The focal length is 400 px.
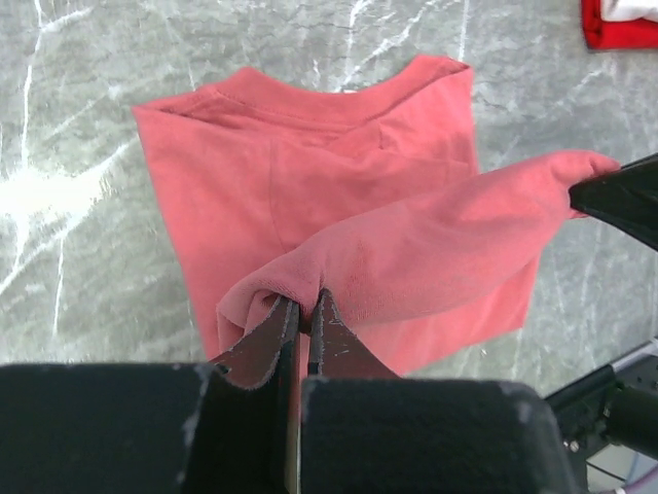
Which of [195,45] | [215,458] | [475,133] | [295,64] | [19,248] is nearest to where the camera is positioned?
[215,458]

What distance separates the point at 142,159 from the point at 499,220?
20.9 centimetres

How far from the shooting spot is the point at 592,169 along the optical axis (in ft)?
0.775

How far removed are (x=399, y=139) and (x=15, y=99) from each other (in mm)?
245

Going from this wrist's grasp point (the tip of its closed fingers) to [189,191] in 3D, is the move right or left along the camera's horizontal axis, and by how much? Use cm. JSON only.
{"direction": "left", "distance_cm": 8.0}

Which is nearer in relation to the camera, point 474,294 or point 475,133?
point 474,294

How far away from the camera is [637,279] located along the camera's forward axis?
474 mm

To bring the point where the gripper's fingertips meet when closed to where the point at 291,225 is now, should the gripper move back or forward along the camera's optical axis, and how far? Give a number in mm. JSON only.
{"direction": "forward", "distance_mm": 126}

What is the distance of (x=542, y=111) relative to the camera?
393 mm

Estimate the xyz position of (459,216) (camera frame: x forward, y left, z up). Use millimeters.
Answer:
(204, -67, 17)

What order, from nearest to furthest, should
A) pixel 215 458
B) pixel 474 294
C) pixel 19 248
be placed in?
pixel 215 458, pixel 474 294, pixel 19 248

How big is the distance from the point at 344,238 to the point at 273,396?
115 mm

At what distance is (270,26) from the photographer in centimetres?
27.5

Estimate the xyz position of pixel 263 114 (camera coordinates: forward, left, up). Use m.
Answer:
(0.271, 0.043, 0.091)

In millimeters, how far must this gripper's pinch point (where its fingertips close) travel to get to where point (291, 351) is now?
61

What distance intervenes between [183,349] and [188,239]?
71 mm

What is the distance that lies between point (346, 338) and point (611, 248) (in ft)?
1.554

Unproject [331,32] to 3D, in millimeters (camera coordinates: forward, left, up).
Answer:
(294, -3, 160)

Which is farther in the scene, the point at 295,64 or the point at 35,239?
the point at 295,64

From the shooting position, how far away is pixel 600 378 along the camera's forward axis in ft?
1.449

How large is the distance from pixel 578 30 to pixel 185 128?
1.362ft

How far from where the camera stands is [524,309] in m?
0.383

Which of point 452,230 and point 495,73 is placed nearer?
point 452,230

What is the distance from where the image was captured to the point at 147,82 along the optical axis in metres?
0.243

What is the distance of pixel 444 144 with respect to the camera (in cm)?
33.1

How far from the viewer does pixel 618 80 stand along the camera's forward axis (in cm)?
44.4

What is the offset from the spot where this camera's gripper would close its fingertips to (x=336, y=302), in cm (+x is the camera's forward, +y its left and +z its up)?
(0.5, -0.9, -0.2)
